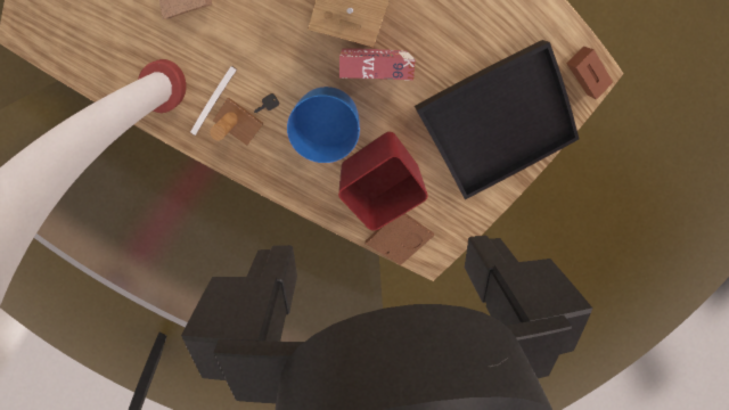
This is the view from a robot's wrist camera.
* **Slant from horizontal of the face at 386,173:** 0 degrees
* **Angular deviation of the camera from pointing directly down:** 33 degrees
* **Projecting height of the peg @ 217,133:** 2.4in
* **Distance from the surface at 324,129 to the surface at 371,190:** 5.5in
